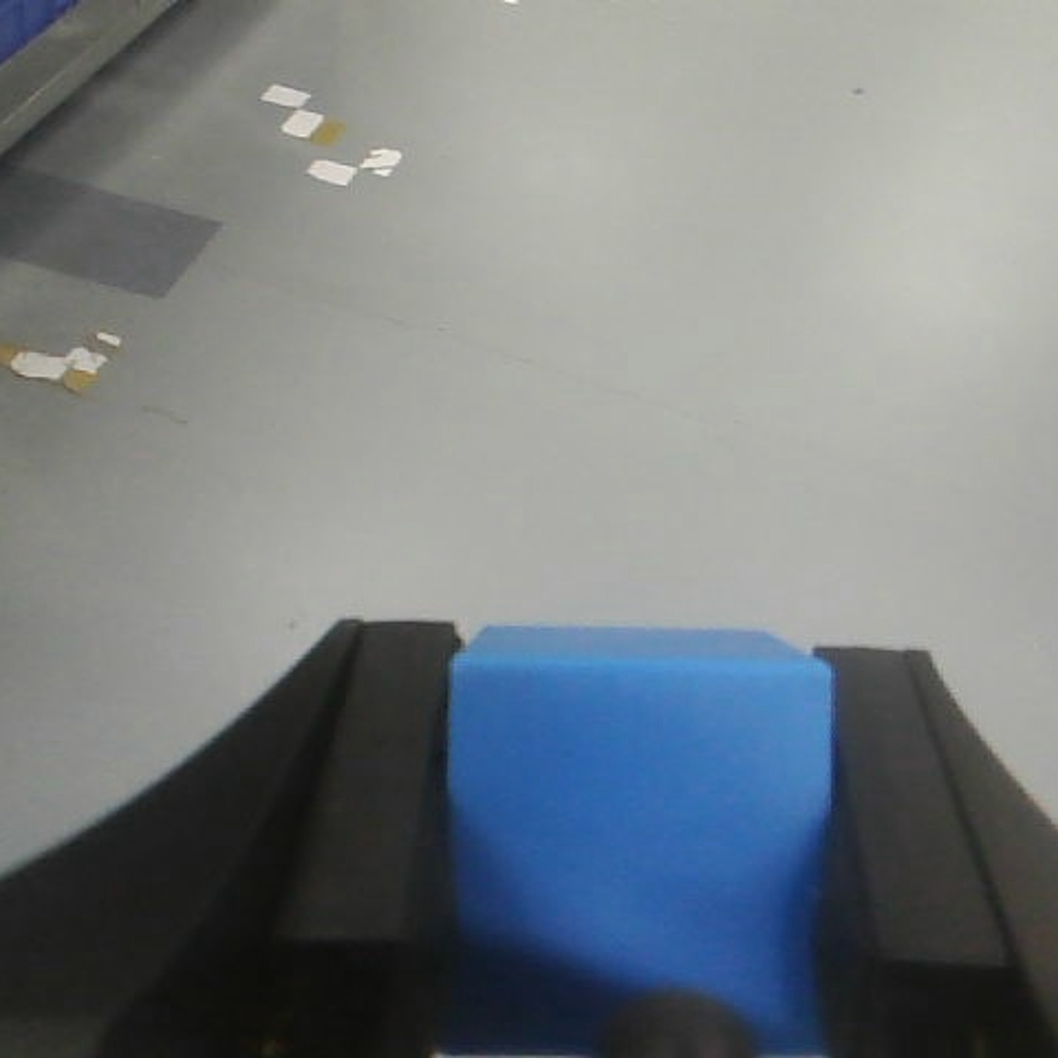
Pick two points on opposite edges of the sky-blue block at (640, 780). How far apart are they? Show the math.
Physical size ≈ 3.0 cm
Edge pixels: (639, 991), (641, 632)
Apparent size = sqrt((641 - 639)^2 + (991 - 632)^2) = 359 px
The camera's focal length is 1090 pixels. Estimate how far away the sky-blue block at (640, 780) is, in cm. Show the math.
Distance from the camera = focal length * physical size / apparent size = 1090 * 3.0 / 359 = 9.1 cm
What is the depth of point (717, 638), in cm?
10.2
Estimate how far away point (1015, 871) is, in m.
0.08
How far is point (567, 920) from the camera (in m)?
0.09
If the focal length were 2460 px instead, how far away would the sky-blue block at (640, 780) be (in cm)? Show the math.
Distance from the camera = focal length * physical size / apparent size = 2460 * 3.0 / 359 = 20.6 cm
